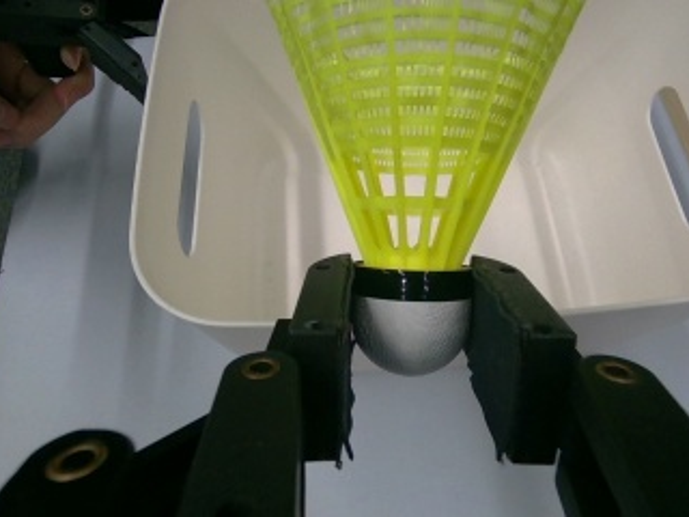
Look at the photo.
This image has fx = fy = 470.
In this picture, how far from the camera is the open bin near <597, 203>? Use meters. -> 0.302
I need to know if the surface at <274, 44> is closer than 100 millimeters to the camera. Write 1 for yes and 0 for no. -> 0
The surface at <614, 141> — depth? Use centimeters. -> 28.3
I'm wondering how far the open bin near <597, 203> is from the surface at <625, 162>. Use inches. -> 1.4
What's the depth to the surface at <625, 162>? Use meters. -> 0.275
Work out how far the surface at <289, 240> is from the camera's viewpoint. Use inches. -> 12.7
